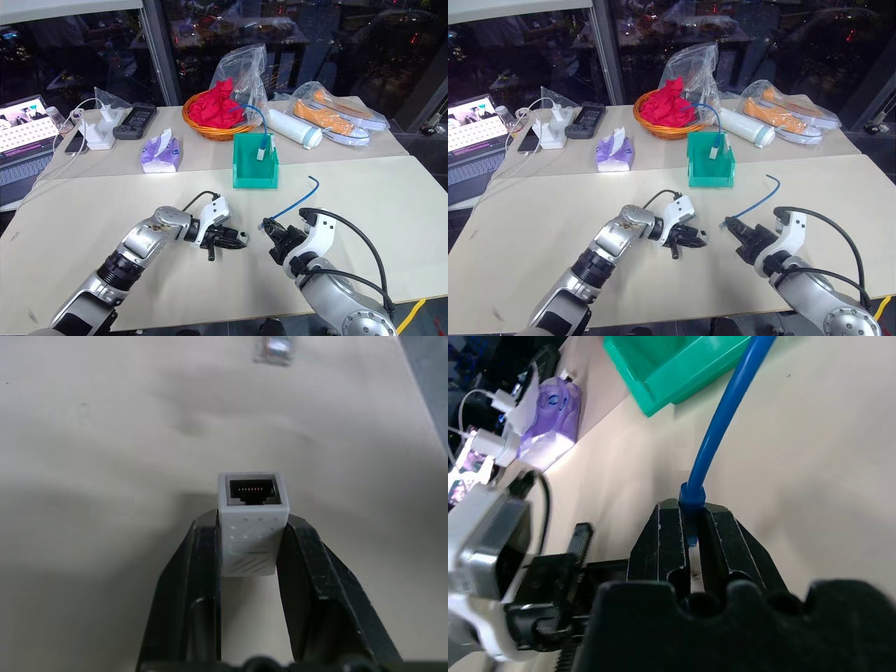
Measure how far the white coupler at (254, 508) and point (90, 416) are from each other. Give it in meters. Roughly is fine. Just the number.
0.09
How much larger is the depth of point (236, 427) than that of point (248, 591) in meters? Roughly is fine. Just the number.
0.04
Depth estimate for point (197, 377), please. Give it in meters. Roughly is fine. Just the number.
0.15
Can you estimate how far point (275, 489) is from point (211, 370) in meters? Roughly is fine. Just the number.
0.11
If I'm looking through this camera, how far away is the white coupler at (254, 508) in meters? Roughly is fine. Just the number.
0.08
